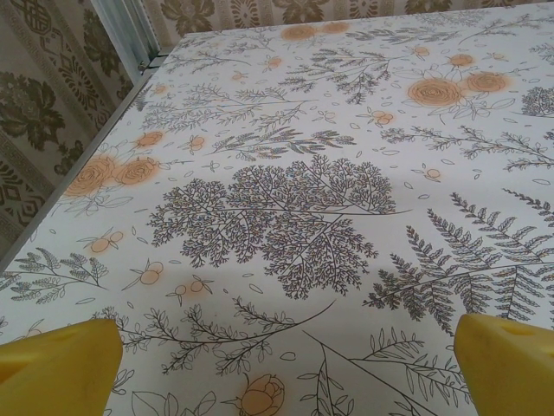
Tell me: the spot at pixel (501, 62) or the spot at pixel (267, 313), which is nearer the camera?
Answer:
spot at pixel (267, 313)
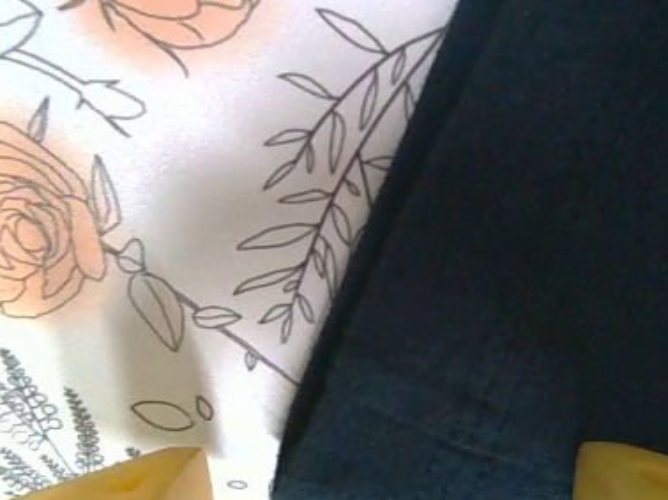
Tell me: the spot at pixel (16, 484) or the spot at pixel (509, 30), which is nearer the camera?
Answer:
spot at pixel (509, 30)
